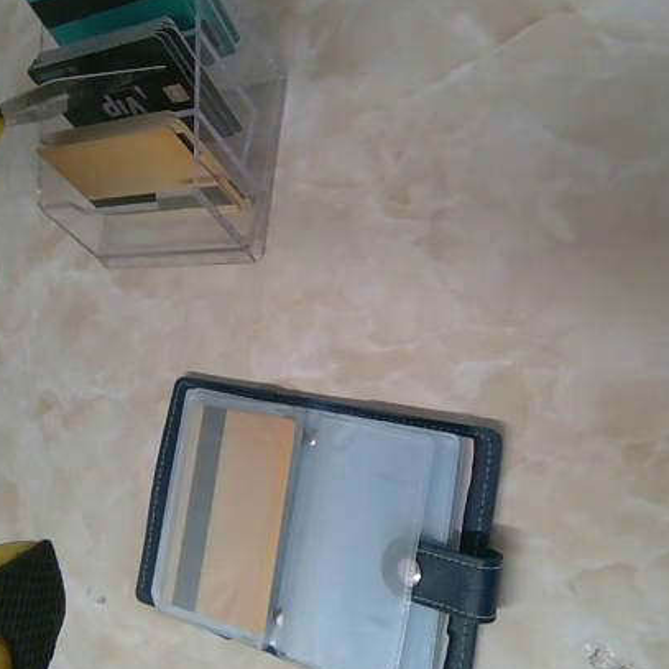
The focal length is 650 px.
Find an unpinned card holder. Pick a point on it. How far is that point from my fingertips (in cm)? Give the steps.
Where the fingertips would meet: at (376, 573), depth ≈ 9.3 cm
Unpinned card holder: at (318, 528), depth ≈ 25.2 cm
Forward = object depth − fingertip depth = 25.2 − 9.3 = 15.9 cm
Right of the fingertips ≈ -2.2 cm
Down from the fingertips ≈ 4.2 cm
Total distance = √(forward² + right² + down²) = √(15.9² + (-2.2)² + 4.2²) = 16.6 cm
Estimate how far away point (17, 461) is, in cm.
35.5
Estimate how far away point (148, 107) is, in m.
0.295
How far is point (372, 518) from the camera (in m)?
0.241
